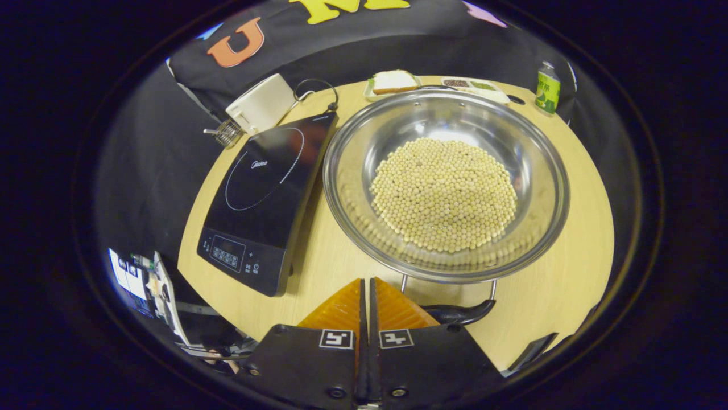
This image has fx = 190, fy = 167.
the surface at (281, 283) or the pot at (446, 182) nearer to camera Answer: surface at (281, 283)
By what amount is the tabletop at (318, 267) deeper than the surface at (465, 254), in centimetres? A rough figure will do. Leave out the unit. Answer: 7
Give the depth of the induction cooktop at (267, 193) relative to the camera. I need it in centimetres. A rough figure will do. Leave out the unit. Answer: 26
